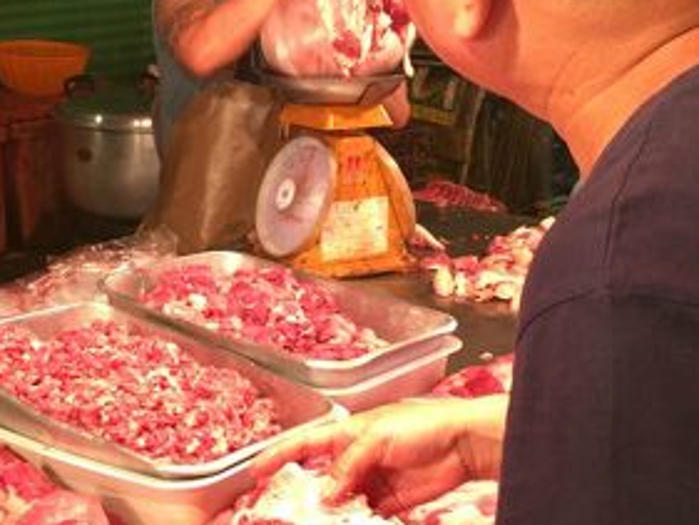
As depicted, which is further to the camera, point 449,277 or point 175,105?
point 175,105

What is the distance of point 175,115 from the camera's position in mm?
4838

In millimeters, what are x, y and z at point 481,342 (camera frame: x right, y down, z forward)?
(346, 211, 3266)

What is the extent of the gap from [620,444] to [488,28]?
0.50 metres

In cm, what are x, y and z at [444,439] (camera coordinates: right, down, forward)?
(16, 31, 212)

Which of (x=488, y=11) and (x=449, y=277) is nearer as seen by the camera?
(x=488, y=11)

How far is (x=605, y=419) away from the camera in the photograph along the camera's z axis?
3.52ft

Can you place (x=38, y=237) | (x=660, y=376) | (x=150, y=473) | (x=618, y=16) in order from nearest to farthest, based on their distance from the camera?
(x=660, y=376) → (x=618, y=16) → (x=150, y=473) → (x=38, y=237)

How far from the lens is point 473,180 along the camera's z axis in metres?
7.95

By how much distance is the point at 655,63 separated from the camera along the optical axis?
1252 millimetres

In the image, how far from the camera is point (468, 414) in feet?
6.96

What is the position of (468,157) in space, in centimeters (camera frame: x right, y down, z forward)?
(74, -65, 771)

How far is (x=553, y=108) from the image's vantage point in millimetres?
1349

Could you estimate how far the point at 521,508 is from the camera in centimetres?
114

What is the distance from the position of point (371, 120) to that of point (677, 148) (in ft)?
8.05

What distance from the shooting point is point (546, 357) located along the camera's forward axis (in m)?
1.12

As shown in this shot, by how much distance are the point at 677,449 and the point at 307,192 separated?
8.44 feet

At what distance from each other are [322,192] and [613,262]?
97.6 inches

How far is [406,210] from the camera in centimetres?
376

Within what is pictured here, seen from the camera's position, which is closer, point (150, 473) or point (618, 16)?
point (618, 16)

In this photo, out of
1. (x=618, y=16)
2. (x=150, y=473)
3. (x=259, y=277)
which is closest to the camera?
(x=618, y=16)

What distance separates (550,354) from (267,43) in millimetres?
2593

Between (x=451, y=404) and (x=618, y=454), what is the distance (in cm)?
111
